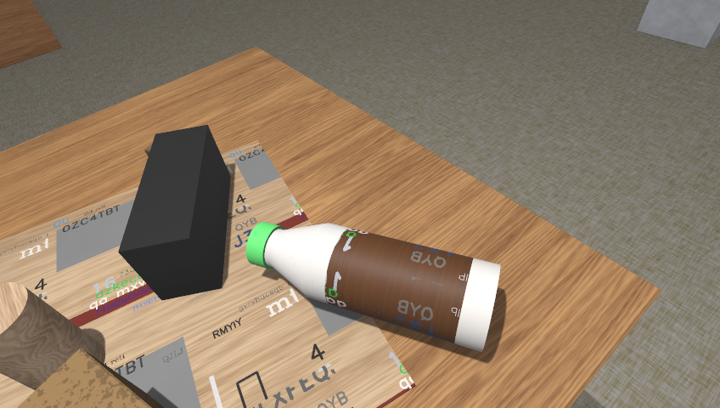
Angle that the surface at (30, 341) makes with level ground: 90°
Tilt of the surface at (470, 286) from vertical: 77°
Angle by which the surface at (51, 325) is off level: 90°
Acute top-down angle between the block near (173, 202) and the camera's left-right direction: 80°
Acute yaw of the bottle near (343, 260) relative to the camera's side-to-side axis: 21°
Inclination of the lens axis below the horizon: 46°
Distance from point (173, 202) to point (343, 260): 0.123 meters
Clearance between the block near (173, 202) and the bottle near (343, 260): 0.026 meters
